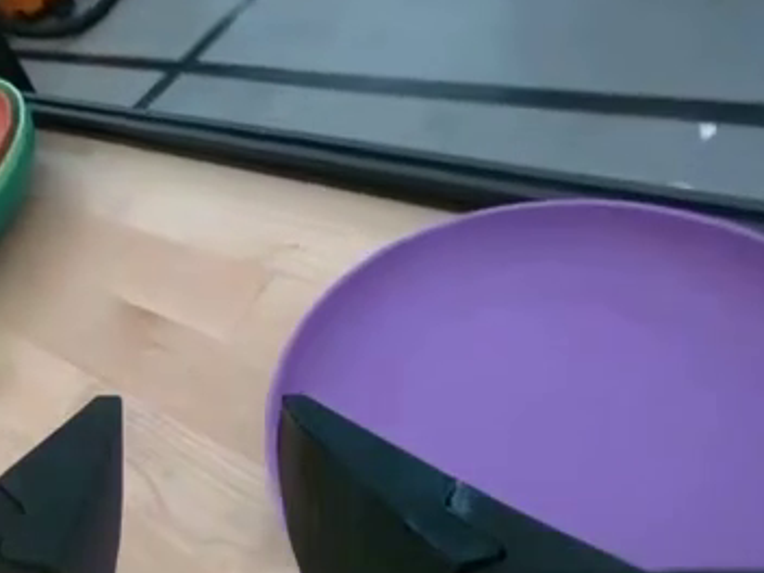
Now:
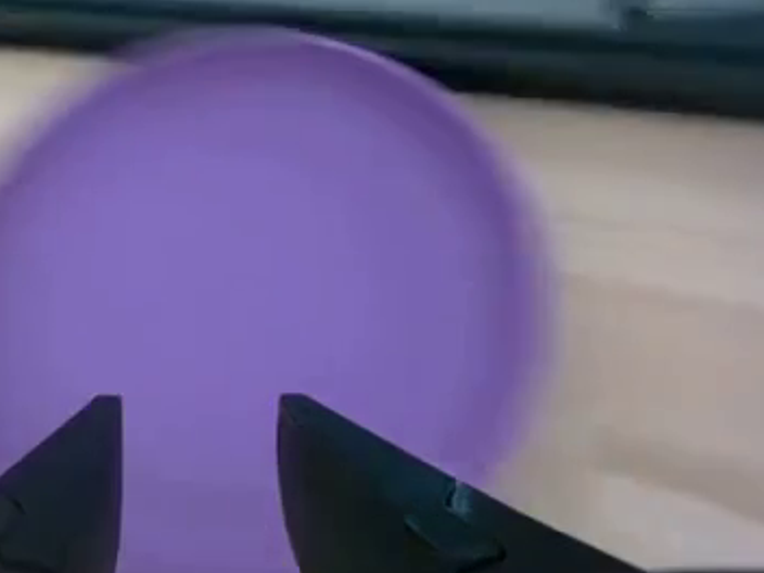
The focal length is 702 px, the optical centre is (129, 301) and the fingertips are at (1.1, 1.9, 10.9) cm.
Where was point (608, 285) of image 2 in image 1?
out of view
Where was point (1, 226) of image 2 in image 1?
[337, 326]
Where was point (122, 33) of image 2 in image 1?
[481, 190]
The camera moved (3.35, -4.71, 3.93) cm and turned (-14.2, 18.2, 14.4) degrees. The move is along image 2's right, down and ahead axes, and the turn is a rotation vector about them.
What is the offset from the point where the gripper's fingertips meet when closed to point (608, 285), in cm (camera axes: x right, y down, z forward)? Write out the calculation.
Match in image 1: out of view, so can't triangulate
Depth ≈ 21.5 cm
Right of the camera ≈ 14.9 cm
Down from the camera ≈ -0.5 cm
Offset = (right, down, depth) − fingertips = (14.9, -0.5, 21.5) − (1.1, 1.9, 10.9) = (13.8, -2.4, 10.6) cm
Between the fingers? no
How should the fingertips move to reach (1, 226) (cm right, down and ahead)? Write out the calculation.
Match in image 1: (337, 326)
Lens distortion: small
Corrected for the turn = (337, 326) rotated by (14.2, -18.2, -14.4) degrees = (90, 128)
Shift in y = 128 − 226 = -98 px
Pixels from centre = 128 − 301 = -173 px
Depth = (focal length × move down − pixels from centre × move ahead) / shift = (702 × (-4.71) − (-173) × 3.93) / (-98) = (-3306.42 − (-679.89)) / (-98) = -2626.53 / (-98) = 26.8 cm
Right of the camera = (x − centre x) × depth / focal length = (1 − 129) × 26.8 / 702 = -4.9 cm
Down from the camera = (y − centre y) × depth / focal length = (226 − 301) × 26.8 / 702 = -2.9 cm
Offset = (right, down, depth) − fingertips = (-4.9, -2.9, 26.8) − (1.1, 1.9, 10.9) = (-6.0, -4.8, 15.9) cm
Between the fingers? no
